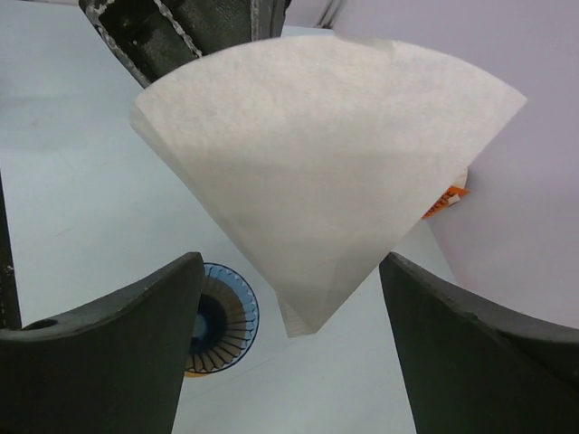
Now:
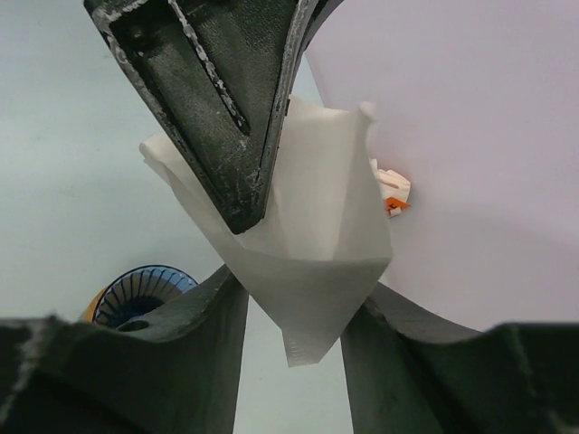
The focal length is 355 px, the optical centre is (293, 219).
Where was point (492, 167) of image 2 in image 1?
[560, 139]
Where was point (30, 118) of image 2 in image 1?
[101, 150]
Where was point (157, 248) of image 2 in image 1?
[217, 255]
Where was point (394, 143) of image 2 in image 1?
hidden
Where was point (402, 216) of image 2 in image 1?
[463, 205]
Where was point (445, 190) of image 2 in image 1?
[508, 171]
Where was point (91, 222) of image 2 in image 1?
[157, 236]
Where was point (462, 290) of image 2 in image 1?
[541, 278]
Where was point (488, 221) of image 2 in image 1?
[563, 198]
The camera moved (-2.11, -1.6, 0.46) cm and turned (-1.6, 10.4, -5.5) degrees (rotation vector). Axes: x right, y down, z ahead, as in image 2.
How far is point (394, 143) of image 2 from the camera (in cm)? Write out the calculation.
Same point in image 1: hidden, so can't triangulate
Depth: about 72.7 cm
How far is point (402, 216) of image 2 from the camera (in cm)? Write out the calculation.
Same point in image 1: (463, 205)
Lens distortion: small
With the camera's turn undone = (463, 205) rotated by (1.6, -10.4, 5.5) degrees = (391, 209)
Disparity in x = 391 - 402 = -11 px
Pixels from centre = 391 - 293 = 98 px
Depth = (focal length * move right - pixels from centre * move ahead) / disparity = (355 * (-2.11) - 98 * 0.46) / (-11) = (-749.05 - 45.08) / (-11) = -794.13 / (-11) = 72.2 cm
